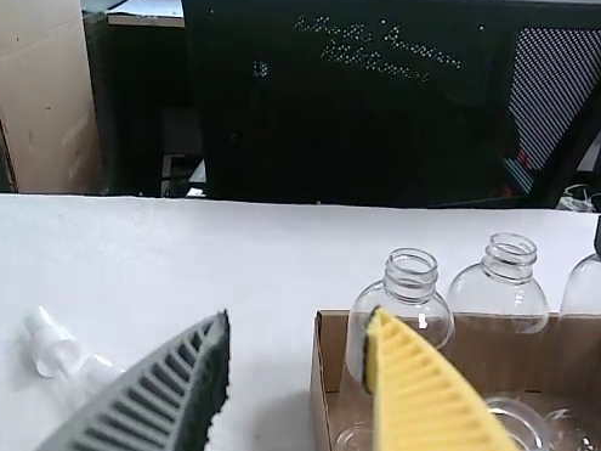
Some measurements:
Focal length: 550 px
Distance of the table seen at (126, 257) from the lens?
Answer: 19.2 in
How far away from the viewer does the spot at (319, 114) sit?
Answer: 28.2 in
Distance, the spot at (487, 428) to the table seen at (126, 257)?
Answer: 17.3 in
